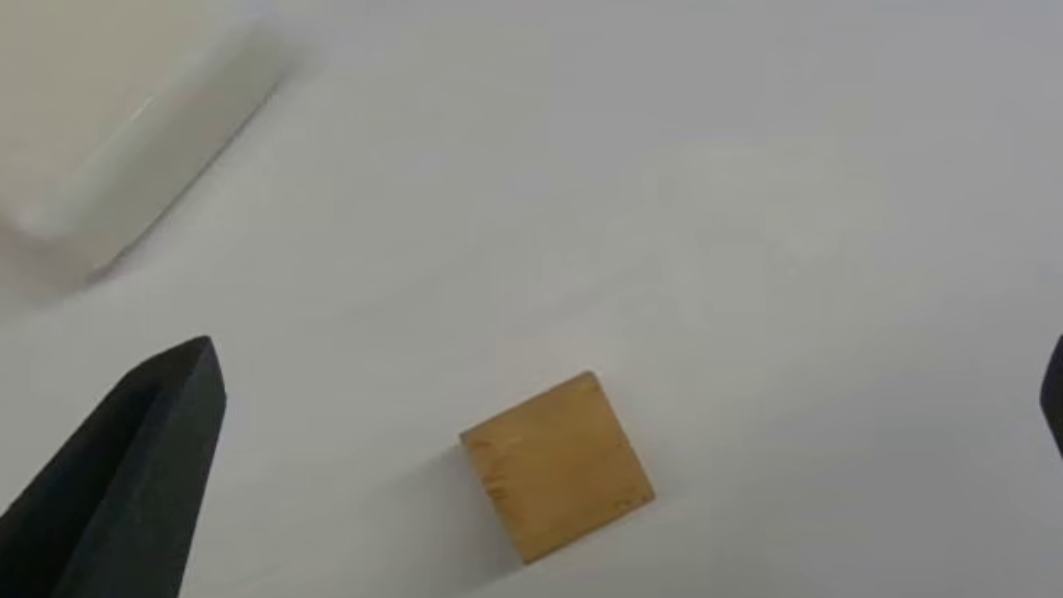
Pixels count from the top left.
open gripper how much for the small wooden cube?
26 millimetres.
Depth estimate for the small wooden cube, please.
199 millimetres.
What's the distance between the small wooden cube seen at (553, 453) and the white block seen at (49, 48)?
127 millimetres.
